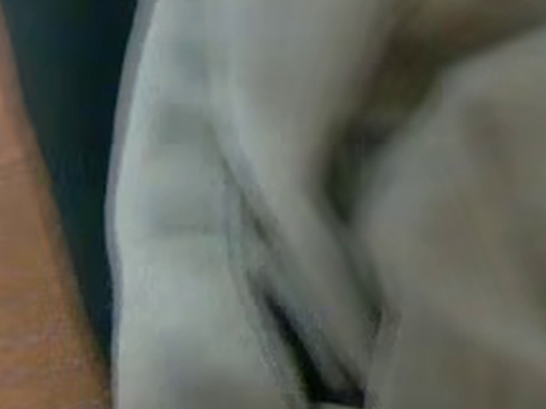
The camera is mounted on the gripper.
I'd like the distance from the camera to the point at x=259, y=177.
A: 3.9 cm
B: 5.9 cm
C: 8.9 cm
D: 13.5 cm
D
How far does the camera sit from the point at x=127, y=334?
A: 20.8 cm
B: 12.9 cm
B
need distance the point at x=127, y=334 to the point at x=259, y=177
A: 3.1 cm
B: 13.1 cm
C: 6.4 cm
A
Give an estimate of the distance between the point at x=66, y=220 and the point at x=218, y=316.
A: 1.8 cm
B: 3.7 cm
C: 0.9 cm
B
How far is the point at x=157, y=233 from me, looking through this camera?
A: 13.5 cm
B: 22.6 cm
C: 38.0 cm
D: 63.7 cm
A
Where along the depth axis is the point at x=66, y=220, counting from the camera?
A: 10.3 cm
B: 30.0 cm
C: 21.0 cm
D: 14.7 cm
D
What's the range from the camera to the point at x=453, y=256?
A: 23.4 cm
B: 13.6 cm
B
What's the z-distance of the point at x=218, y=316 from the camera?
A: 23.4 cm
B: 43.7 cm
C: 12.5 cm
C
